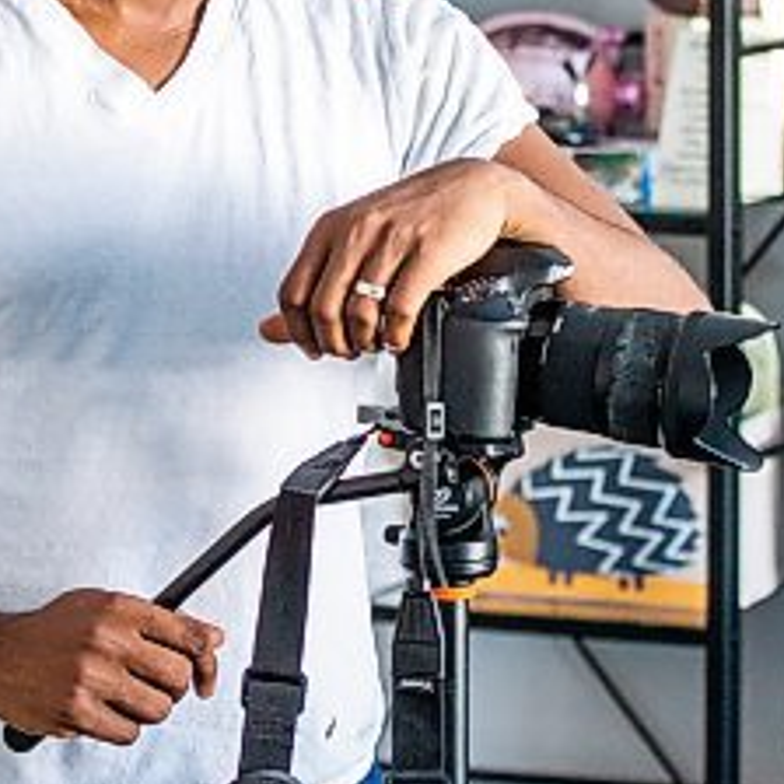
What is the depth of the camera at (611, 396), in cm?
130.1
